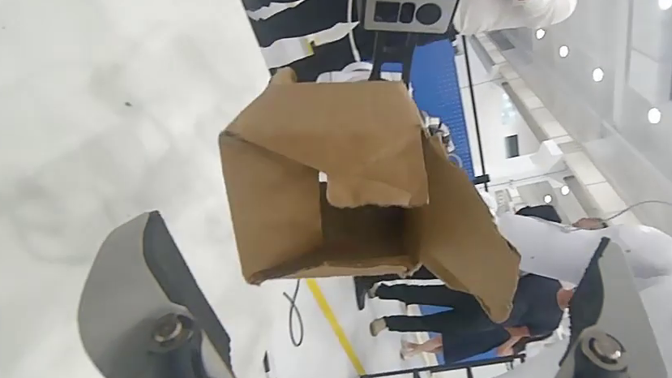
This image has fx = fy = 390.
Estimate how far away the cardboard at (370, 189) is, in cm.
15.5
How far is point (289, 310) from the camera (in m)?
1.838
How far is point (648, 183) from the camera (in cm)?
470.7
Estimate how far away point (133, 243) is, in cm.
8.7
